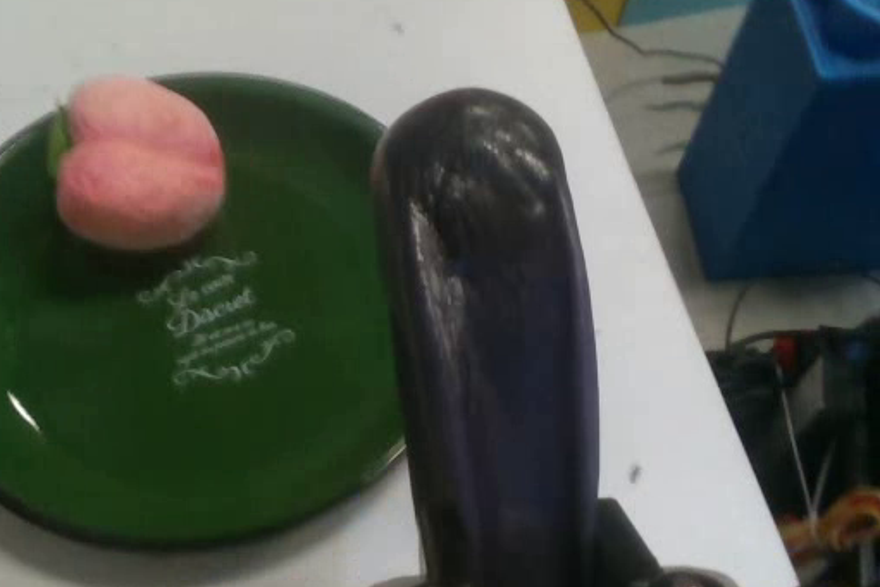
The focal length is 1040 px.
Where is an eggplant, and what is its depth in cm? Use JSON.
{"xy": [491, 369], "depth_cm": 17.4}
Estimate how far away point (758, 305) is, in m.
1.055
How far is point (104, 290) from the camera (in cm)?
44.1
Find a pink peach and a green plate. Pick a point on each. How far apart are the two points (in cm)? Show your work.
Pink peach: pixel (140, 162), depth ≈ 41.8 cm
Green plate: pixel (150, 439), depth ≈ 40.8 cm
Gap across the image ≈ 11.1 cm
Depth gap = 41.8 − 40.8 = 1.0 cm
Total distance = √(gap across the image² + depth gap²) = √(11.1² + 1.0²) = 11.1 cm
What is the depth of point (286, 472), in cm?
39.7
